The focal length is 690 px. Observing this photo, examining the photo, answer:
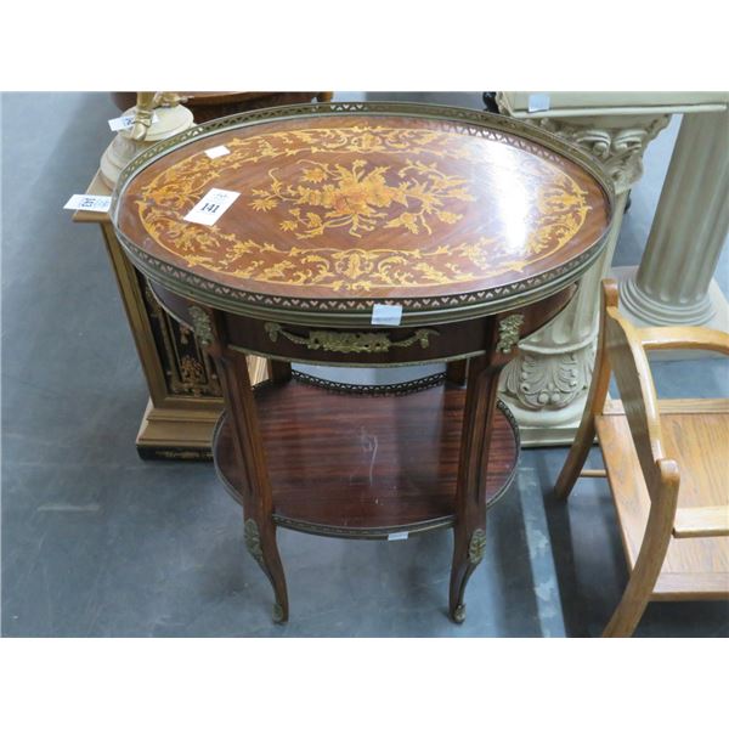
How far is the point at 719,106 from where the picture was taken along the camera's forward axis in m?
1.55

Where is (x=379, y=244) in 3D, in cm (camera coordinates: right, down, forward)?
(3, -20, 116)

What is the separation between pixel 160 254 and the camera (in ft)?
3.76

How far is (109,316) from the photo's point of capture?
2.62 m

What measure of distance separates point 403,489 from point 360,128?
2.62 ft

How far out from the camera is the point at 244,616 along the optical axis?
172cm

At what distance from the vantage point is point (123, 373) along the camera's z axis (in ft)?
7.88

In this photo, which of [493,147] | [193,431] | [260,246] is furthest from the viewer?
[193,431]

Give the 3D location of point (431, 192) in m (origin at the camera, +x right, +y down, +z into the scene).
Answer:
(0.13, -0.32, 1.29)

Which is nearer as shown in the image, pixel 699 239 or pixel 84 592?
pixel 84 592

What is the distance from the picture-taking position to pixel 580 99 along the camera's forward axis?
1469 mm

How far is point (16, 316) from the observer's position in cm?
261

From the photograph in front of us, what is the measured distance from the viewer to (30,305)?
266cm

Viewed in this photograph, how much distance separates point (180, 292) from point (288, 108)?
0.64m

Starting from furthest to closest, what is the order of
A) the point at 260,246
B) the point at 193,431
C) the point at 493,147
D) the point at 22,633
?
the point at 193,431
the point at 22,633
the point at 493,147
the point at 260,246

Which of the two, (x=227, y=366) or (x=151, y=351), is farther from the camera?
(x=151, y=351)

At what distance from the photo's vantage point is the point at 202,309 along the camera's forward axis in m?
1.11

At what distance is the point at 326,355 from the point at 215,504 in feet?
3.41

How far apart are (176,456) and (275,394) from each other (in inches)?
18.5

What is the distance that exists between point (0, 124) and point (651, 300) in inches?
137

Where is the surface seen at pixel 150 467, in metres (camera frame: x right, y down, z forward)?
(-0.65, 0.31, 2.08)

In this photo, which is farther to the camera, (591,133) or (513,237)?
(591,133)

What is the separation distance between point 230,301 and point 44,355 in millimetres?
1701
